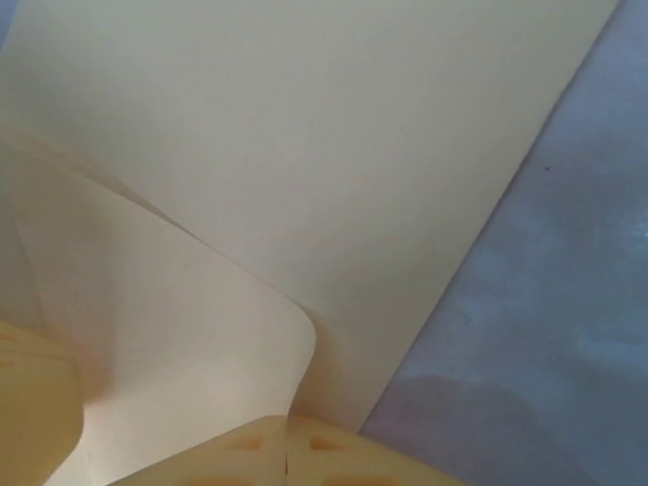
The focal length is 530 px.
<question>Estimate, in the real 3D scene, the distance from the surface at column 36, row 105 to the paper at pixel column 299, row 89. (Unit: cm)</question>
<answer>5.3</answer>
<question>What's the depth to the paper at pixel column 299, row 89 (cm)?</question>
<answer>8.2</answer>
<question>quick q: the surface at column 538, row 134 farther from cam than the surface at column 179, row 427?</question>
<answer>No</answer>
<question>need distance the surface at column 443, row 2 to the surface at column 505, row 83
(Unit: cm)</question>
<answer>1.4</answer>
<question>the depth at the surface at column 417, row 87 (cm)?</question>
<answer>7.7</answer>
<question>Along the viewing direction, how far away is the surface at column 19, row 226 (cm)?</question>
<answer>10.3</answer>
